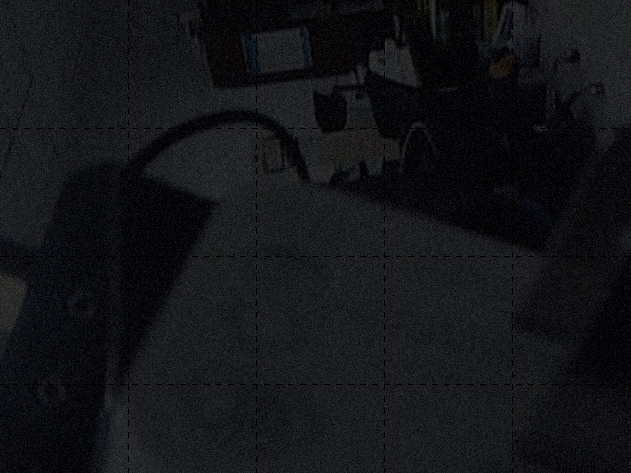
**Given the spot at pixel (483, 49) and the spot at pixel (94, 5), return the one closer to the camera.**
the spot at pixel (483, 49)

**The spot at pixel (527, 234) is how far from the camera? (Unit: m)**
about 0.21 m

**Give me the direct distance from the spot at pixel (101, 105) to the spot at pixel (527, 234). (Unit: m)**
about 6.20 m

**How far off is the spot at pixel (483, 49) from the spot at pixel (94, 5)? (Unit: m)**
about 2.65 m

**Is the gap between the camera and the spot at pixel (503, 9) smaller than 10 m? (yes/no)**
yes

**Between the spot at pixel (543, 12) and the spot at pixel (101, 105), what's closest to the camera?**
the spot at pixel (543, 12)

